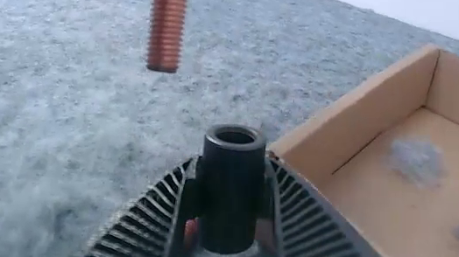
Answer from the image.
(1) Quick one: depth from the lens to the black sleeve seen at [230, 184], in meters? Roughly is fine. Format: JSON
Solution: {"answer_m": 0.11}
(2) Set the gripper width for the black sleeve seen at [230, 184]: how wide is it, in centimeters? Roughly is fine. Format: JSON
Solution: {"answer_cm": 2}
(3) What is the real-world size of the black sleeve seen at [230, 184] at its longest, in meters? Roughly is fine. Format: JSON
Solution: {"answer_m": 0.04}
